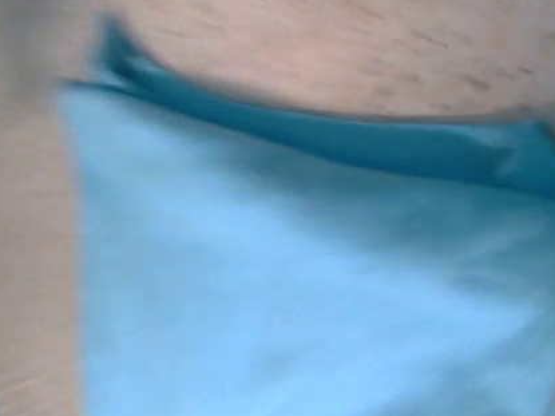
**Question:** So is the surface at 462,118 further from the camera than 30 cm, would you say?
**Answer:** No

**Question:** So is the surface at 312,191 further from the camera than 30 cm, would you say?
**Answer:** No

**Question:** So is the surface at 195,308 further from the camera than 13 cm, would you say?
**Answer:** Yes

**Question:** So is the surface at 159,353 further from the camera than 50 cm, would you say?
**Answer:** No

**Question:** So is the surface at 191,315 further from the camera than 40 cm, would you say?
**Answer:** No

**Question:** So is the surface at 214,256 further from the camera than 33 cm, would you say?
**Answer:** No

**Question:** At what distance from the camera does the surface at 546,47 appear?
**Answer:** 11.7 cm.

